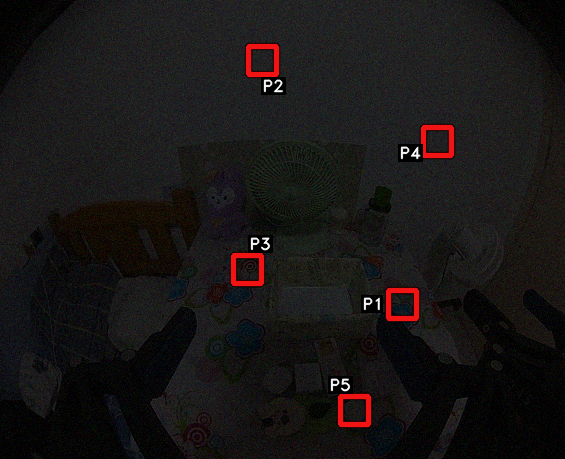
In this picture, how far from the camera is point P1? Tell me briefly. Somewhere near 0.480 m.
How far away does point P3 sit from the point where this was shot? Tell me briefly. About 0.579 m from the camera.
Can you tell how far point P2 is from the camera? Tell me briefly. Close to 0.425 m.
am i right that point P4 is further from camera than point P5 Yes.
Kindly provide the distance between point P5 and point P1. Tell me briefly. It's about 0.300 m.
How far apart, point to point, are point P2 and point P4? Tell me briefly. 0.625 m
